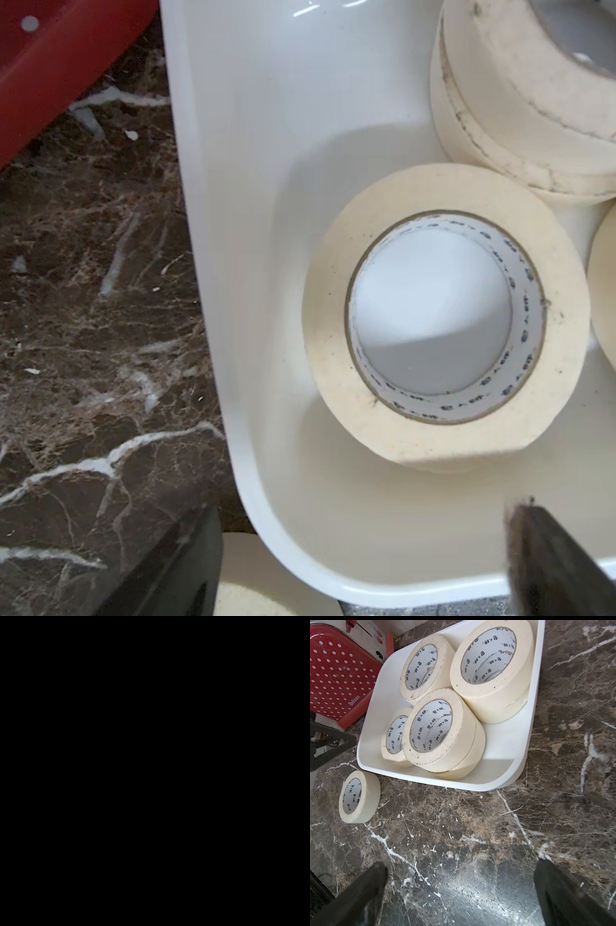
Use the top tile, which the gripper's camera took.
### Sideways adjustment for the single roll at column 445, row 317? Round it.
0.04 metres to the right

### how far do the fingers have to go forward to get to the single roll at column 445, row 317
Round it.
0.12 metres

